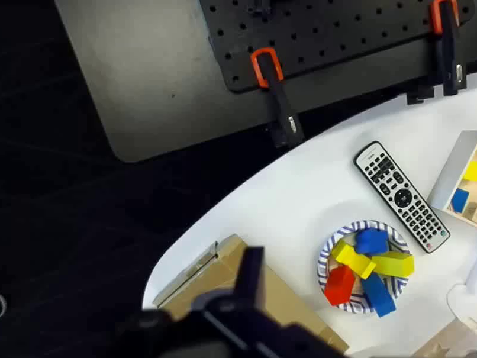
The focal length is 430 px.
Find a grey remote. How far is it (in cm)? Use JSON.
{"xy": [375, 163], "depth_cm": 66.4}
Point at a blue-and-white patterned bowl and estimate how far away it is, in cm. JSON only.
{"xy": [359, 306], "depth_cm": 69.3}
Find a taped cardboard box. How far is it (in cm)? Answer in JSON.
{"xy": [209, 276], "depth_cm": 61.5}
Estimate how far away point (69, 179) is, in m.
1.355
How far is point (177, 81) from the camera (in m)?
0.488
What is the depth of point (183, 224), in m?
1.430
